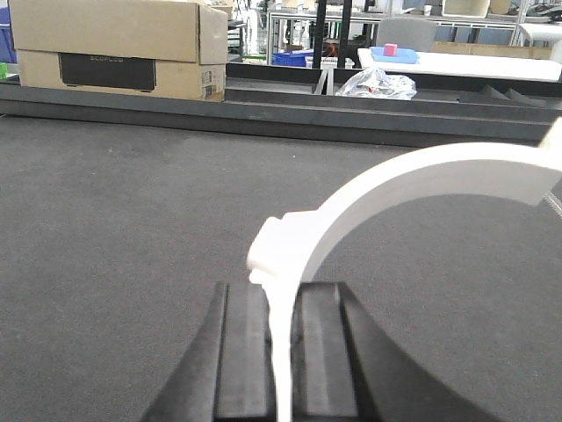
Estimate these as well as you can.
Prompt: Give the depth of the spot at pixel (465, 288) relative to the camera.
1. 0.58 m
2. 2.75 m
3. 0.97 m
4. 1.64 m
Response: 1

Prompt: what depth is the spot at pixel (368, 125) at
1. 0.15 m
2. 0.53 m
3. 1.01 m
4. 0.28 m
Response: 3

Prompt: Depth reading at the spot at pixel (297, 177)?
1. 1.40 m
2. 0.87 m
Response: 2

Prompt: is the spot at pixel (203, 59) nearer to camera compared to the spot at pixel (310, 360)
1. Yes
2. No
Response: 2

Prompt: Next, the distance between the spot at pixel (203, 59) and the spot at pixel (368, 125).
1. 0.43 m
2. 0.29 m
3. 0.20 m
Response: 1

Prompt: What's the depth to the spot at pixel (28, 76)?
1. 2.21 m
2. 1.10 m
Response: 2

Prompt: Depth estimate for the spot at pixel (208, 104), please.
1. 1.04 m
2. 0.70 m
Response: 1

